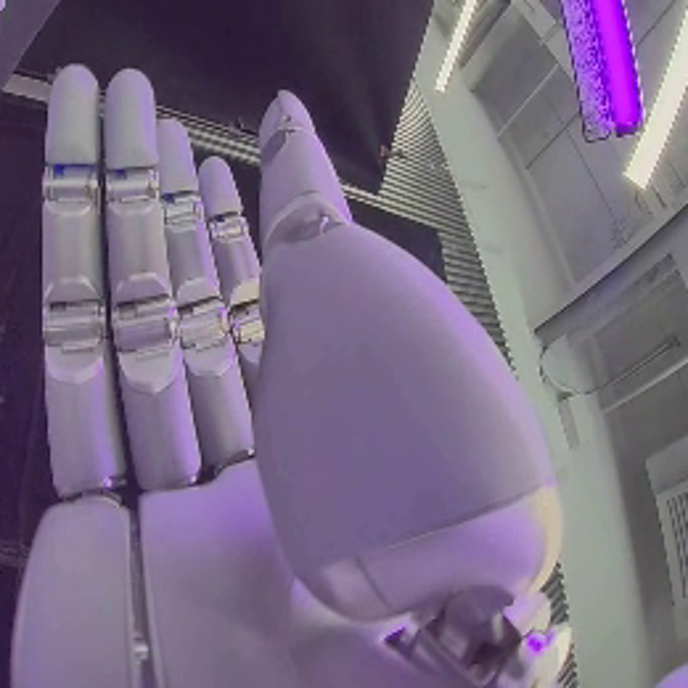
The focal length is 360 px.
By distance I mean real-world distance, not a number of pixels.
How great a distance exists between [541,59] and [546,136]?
0.53 m

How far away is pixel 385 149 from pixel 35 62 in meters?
1.34

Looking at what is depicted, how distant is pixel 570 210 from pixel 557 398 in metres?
1.31

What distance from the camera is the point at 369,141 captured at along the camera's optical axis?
1.39m

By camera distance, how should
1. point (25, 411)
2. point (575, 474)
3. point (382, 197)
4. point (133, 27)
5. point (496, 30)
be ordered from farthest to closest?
point (496, 30), point (575, 474), point (382, 197), point (133, 27), point (25, 411)

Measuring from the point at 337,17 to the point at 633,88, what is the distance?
1.02 metres

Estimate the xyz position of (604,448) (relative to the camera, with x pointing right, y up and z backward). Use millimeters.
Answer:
(1785, -670, -2136)

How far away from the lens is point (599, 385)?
2274 mm

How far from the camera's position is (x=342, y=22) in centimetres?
104.4

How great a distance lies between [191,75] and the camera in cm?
95.5

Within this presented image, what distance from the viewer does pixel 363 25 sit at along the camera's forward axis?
1.08m

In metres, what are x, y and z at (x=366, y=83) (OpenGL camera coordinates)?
(0.097, 0.804, -1.226)

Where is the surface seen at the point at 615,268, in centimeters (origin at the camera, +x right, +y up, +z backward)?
(147.6, 24.5, -161.8)

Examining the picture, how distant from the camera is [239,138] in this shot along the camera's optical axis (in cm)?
103.4

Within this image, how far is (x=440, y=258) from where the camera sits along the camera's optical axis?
57.25 inches

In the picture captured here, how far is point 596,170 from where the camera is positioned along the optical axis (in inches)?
87.97

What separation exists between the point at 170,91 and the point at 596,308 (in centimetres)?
219.9

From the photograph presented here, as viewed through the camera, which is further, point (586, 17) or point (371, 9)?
point (371, 9)

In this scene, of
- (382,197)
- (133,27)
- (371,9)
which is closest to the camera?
(133,27)

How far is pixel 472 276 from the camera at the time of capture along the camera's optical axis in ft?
5.26

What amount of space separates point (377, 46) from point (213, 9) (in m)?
0.63

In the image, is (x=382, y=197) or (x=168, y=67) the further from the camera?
(x=382, y=197)

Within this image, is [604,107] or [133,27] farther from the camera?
[133,27]
